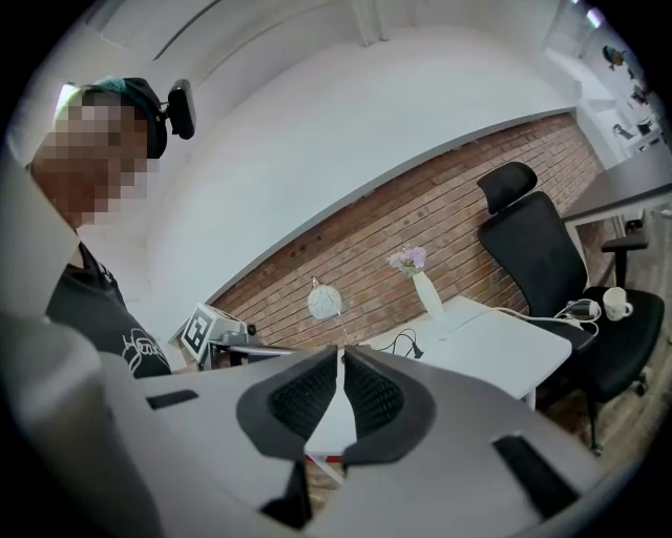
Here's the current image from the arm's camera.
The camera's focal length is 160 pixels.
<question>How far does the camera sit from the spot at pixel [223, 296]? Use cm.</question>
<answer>112.4 centimetres</answer>
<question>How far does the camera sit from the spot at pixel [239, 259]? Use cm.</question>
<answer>87.3 centimetres</answer>
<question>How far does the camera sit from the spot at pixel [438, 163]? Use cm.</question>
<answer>69.2 centimetres</answer>
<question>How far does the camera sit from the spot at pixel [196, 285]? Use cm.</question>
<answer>102.4 centimetres</answer>
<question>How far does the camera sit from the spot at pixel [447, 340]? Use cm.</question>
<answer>41.3 centimetres</answer>
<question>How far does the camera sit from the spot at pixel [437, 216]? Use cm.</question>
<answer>70.8 centimetres</answer>
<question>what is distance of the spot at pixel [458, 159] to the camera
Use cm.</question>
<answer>65.6 centimetres</answer>
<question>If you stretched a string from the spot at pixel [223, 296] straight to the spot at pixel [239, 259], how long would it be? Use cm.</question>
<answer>51.5 centimetres</answer>
